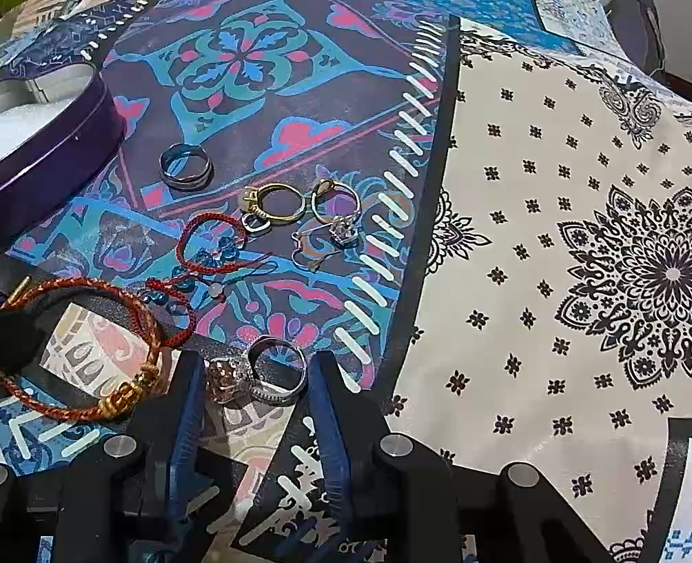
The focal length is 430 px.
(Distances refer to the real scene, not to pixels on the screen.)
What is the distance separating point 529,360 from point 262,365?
0.288 ft

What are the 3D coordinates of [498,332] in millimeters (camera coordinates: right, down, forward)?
(52, 17, 135)

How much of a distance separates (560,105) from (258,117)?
0.148m

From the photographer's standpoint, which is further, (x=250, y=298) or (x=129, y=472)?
(x=250, y=298)

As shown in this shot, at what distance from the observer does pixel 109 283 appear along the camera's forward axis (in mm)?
130

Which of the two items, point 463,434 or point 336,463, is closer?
point 336,463

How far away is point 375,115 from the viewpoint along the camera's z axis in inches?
6.78

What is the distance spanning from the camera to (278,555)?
0.290 ft

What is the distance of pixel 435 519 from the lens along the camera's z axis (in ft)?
0.203

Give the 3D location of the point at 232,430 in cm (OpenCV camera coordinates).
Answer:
(-3.0, 4.2, 11.0)

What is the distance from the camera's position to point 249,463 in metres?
0.103

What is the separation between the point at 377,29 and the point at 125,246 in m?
0.166

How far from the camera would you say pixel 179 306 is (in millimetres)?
132

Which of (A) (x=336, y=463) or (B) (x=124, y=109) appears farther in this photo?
(B) (x=124, y=109)

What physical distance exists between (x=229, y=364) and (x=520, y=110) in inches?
6.55

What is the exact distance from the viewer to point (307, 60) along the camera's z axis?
0.591 ft

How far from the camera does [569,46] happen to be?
1.124 feet

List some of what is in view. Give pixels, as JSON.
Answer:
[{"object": "stone ring", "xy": [258, 374]}]
